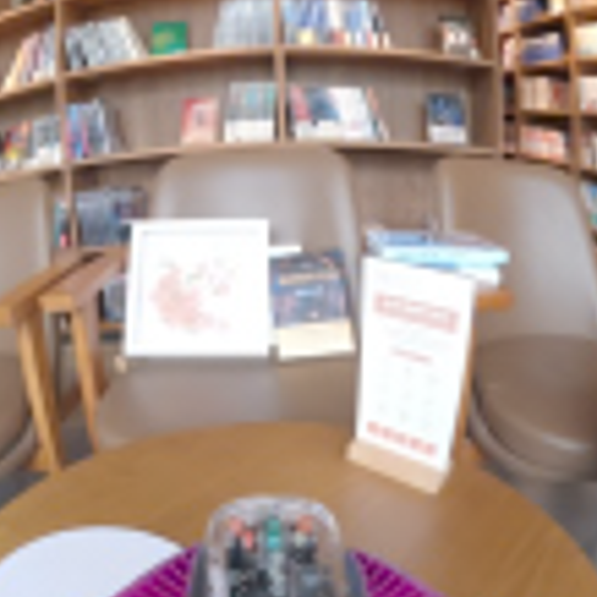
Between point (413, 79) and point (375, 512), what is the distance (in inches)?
80.69

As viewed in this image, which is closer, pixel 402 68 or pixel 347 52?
pixel 347 52

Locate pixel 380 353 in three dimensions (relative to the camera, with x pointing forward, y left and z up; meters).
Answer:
(0.457, -0.080, -0.051)

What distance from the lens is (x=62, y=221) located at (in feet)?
6.41

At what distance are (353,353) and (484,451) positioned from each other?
0.33 meters

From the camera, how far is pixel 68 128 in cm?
175.7

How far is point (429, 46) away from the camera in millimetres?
1961

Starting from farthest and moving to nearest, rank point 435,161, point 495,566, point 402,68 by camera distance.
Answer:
point 435,161
point 402,68
point 495,566

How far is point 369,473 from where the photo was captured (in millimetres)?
476

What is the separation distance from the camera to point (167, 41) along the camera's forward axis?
71.28 inches

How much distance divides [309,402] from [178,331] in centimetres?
33.5

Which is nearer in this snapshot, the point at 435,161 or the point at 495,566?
the point at 495,566

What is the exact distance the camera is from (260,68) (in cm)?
197.8

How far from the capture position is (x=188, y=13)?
1845 mm

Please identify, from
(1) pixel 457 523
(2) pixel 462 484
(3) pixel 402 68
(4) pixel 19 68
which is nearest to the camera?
(1) pixel 457 523

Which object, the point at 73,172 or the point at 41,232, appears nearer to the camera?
the point at 41,232

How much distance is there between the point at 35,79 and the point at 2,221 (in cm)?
105.5

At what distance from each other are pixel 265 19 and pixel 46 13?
3.201 ft

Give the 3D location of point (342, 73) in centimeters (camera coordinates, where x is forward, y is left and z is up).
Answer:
(197.7, -20.0, 101.5)

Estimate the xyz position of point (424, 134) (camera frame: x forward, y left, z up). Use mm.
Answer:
(2087, -580, 776)

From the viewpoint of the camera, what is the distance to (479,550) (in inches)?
14.34

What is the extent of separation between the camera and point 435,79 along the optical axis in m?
2.00

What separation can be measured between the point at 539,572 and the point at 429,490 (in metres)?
0.15
